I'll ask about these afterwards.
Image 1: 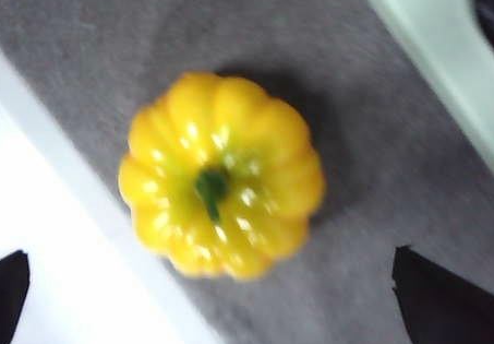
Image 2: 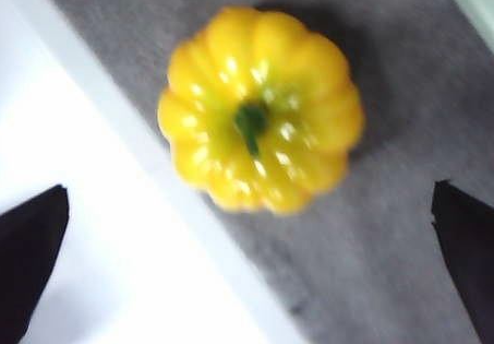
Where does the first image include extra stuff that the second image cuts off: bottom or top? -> Top
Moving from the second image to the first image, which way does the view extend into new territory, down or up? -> Up
